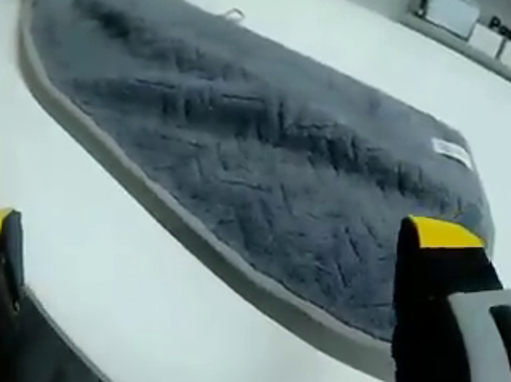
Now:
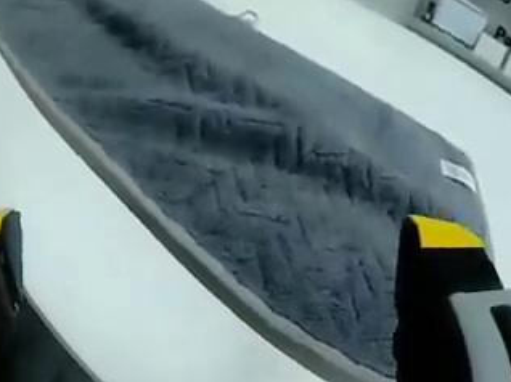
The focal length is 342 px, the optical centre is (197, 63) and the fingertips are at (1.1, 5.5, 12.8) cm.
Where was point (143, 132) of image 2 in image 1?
[131, 109]
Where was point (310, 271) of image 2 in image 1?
[292, 235]
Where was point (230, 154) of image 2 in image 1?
[214, 130]
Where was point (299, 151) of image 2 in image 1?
[281, 124]
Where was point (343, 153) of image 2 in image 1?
[326, 125]
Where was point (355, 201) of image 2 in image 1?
[341, 173]
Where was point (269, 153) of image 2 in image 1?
[251, 127]
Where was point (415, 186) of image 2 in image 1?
[404, 158]
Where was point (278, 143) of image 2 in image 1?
[260, 118]
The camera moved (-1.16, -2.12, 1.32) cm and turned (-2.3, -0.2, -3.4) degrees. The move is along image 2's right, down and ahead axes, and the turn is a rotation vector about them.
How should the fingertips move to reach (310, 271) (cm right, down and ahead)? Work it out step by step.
Same point in image 1: (292, 235)
Lens distortion: too large to triangulate
Depth by eye ≈ 13.9 cm
Right of the camera ≈ 5.5 cm
Down from the camera ≈ 10.3 cm
From the fingertips = (right, down, depth) - fingertips = (5.5, 10.3, 13.9) - (1.1, 5.5, 12.8) = (4.4, 4.8, 1.1) cm
Between the fingers? no
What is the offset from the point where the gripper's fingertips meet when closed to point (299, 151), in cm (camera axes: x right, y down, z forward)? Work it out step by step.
Same point in image 1: (281, 124)
Lens distortion: too large to triangulate
Depth by eye ≈ 20.7 cm
Right of the camera ≈ 6.5 cm
Down from the camera ≈ 5.7 cm
From the fingertips = (right, down, depth) - fingertips = (6.5, 5.7, 20.7) - (1.1, 5.5, 12.8) = (5.4, 0.2, 7.9) cm
Between the fingers? no
